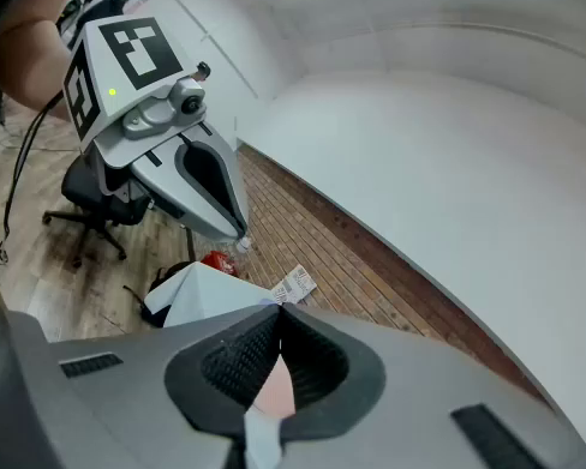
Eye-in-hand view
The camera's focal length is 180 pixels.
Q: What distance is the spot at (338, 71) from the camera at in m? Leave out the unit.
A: 2.13
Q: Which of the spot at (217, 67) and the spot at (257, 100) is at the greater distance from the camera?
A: spot at (257, 100)
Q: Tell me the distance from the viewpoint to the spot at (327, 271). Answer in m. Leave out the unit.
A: 1.14
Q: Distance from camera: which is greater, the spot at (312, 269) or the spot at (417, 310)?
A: spot at (312, 269)
